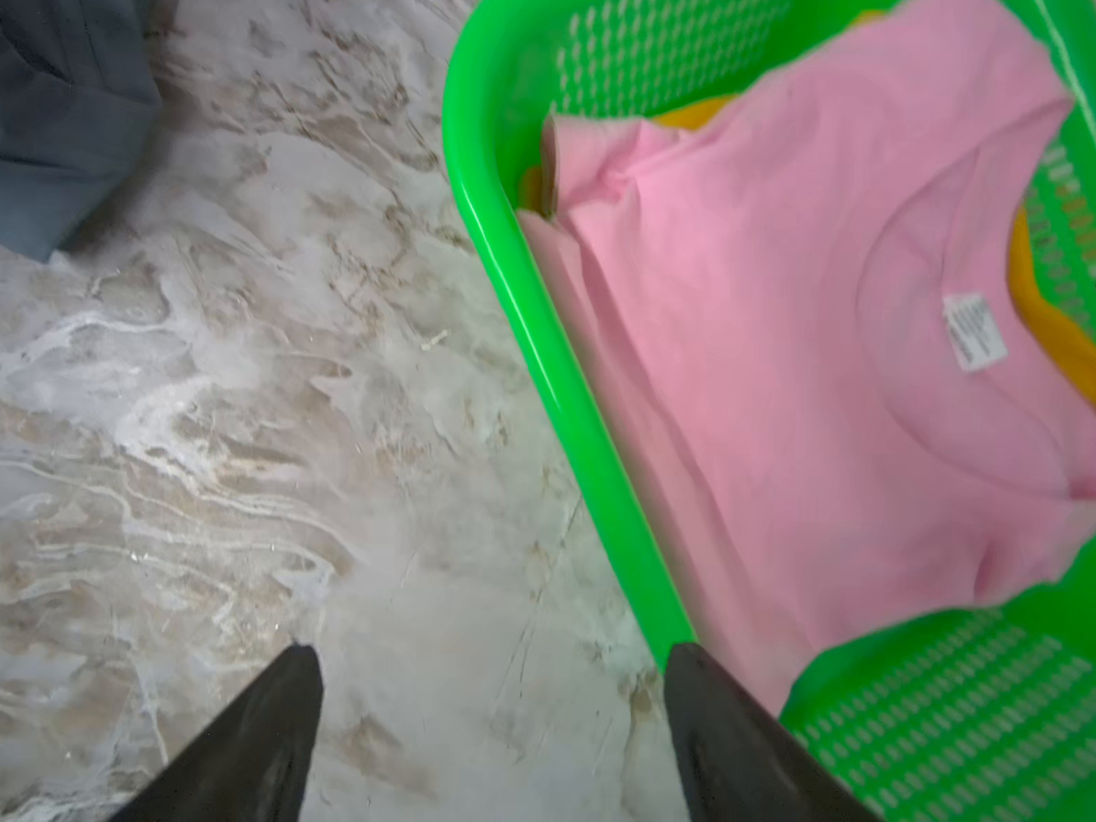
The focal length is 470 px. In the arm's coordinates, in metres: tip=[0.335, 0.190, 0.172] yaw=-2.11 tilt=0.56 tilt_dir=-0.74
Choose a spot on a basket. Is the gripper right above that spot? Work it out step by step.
Basket: at (965, 716)
Where the gripper would land: (461, 529)
Error right in the image: about 0.240 m
Error up in the image: about -0.076 m
Image right, in the arm's axes = (cos(yaw), sin(yaw)) = (cos(-2.11), sin(-2.11)) = (-0.513, -0.858)
Image up, in the arm's axes = (-sin(yaw), cos(yaw)) = (0.858, -0.513)
Move = error right * image right + error up * image up = 0.240 * (-0.513, -0.858) + (-0.076) * (0.858, -0.513) = (-0.188, -0.167) m
New position = tip + move = (0.335, 0.190) + (-0.188, -0.167) = (0.147, 0.023) m
Distance to move = sqrt((-0.188)^2 + (-0.167)^2) = 0.251 m
Lined up (within 0.02 m)? 0.251 >= 0.02, so no
